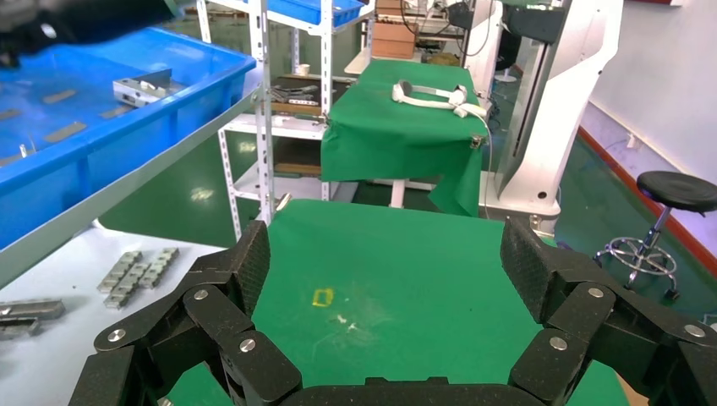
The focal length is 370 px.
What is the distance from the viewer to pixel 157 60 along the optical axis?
549 mm

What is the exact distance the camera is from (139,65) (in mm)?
533

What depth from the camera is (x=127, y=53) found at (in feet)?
1.724

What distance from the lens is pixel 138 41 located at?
1.761 feet
